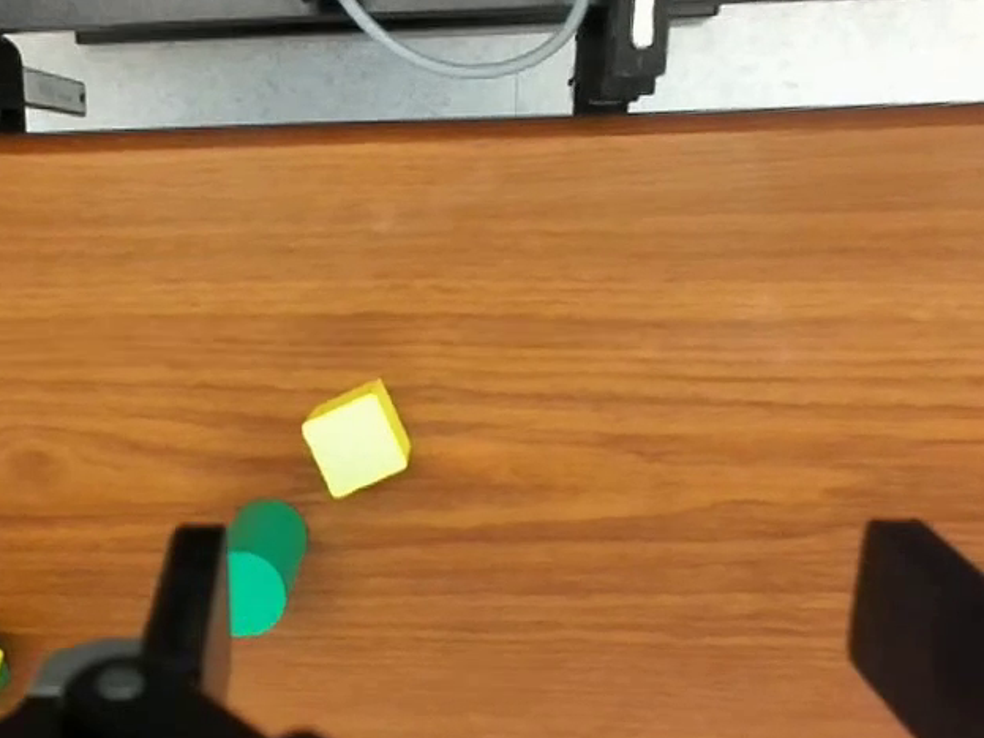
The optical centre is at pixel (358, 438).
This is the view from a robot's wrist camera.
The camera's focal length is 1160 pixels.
I need the 3D location of the green cylinder in the camera's coordinate frame (x right, y up, z backward). What is it in cm? -> (-3.1, -3.6, -40.4)
